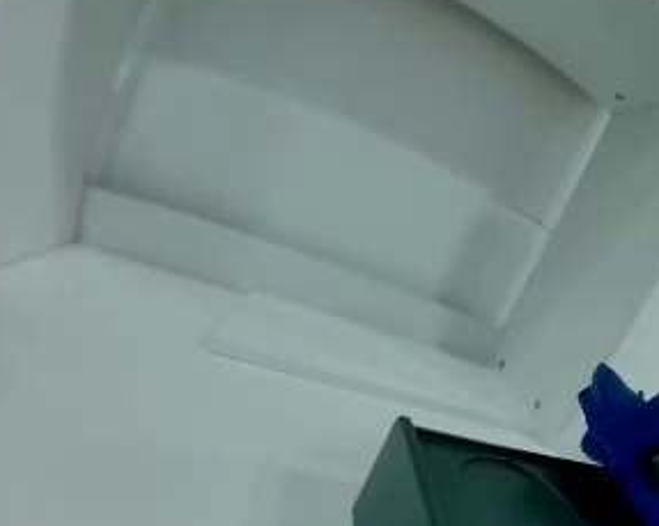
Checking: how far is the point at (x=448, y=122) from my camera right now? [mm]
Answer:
509 mm
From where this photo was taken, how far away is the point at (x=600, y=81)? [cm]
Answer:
41.2 cm
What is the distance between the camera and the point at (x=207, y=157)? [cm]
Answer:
53.1 cm
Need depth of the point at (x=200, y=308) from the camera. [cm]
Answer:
42.7 cm
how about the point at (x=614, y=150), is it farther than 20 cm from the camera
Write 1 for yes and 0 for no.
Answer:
1
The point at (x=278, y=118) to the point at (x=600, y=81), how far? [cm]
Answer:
46.1 cm
